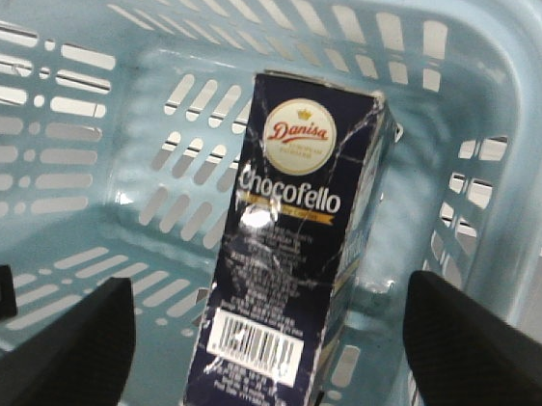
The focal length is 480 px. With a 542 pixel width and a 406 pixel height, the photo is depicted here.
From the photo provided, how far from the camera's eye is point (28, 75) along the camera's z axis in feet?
0.902

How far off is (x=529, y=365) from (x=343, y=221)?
0.230 ft

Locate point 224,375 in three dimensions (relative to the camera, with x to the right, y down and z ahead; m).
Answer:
(-0.016, 0.058, 0.162)

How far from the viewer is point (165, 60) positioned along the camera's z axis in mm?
331

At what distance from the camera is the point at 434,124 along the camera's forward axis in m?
0.274

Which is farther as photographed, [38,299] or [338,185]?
[38,299]

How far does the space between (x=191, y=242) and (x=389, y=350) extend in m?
0.146

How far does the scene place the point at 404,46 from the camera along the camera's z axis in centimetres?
19.2

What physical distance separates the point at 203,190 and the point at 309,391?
0.653 ft

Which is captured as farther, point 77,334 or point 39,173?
point 39,173

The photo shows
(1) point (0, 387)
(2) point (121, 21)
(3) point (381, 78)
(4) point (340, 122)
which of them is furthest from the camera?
(2) point (121, 21)

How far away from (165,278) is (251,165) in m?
0.186

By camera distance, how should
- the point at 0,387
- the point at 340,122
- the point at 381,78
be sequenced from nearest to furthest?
the point at 0,387
the point at 340,122
the point at 381,78

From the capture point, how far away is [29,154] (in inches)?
11.47

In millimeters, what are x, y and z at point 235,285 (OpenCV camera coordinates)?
(-12, 27, 158)

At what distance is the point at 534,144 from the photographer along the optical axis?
13.8 centimetres

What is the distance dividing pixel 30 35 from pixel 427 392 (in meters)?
0.274

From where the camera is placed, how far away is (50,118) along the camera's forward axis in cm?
29.6

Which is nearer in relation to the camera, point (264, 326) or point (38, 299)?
point (264, 326)

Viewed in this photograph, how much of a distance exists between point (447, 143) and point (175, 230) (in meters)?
0.188

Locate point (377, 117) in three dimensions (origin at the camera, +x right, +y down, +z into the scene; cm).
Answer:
(3.1, -2.5, 14.0)

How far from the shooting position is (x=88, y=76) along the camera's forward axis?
1.020 feet

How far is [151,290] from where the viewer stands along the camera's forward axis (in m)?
0.299
